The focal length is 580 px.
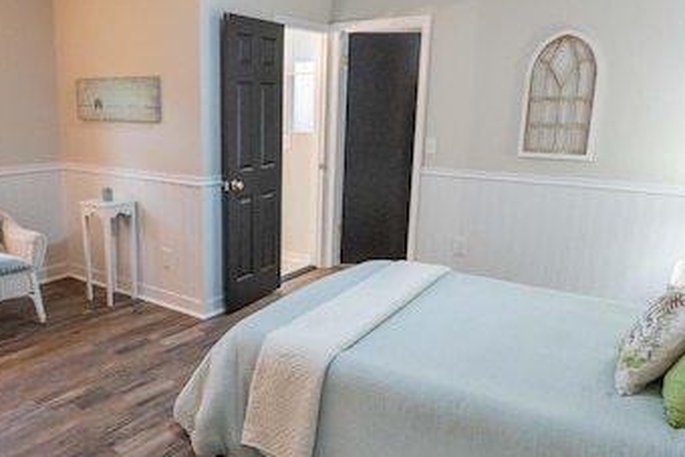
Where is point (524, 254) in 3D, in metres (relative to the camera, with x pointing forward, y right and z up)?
(4.34, 1.23, -0.18)

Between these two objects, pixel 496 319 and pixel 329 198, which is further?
pixel 329 198

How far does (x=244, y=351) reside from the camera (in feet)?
7.40

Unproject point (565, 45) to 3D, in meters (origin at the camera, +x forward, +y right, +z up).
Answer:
(4.05, 1.39, 1.19)

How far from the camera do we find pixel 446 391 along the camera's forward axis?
6.45ft

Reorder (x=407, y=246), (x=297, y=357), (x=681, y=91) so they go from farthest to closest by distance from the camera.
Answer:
(x=407, y=246) > (x=681, y=91) > (x=297, y=357)

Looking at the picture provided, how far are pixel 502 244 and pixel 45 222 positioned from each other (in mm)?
3573

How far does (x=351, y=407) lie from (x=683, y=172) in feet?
9.27

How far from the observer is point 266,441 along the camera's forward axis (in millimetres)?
2219

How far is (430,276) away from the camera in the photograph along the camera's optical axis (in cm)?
299

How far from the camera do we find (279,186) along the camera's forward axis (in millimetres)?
4397

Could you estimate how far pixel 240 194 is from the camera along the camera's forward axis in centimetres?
401

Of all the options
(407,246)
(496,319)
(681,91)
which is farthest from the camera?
(407,246)

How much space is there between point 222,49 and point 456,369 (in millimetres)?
2586

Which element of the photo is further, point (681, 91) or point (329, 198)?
point (329, 198)

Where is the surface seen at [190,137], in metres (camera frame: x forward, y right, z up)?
(3.77, -1.03, 0.61)

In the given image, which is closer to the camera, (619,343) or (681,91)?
(619,343)

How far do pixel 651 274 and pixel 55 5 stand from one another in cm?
462

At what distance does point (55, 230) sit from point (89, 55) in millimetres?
1482

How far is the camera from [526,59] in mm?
4141

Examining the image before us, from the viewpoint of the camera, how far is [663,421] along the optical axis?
1850 mm

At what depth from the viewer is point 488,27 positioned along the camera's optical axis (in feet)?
13.8

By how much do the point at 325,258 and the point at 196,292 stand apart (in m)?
1.53
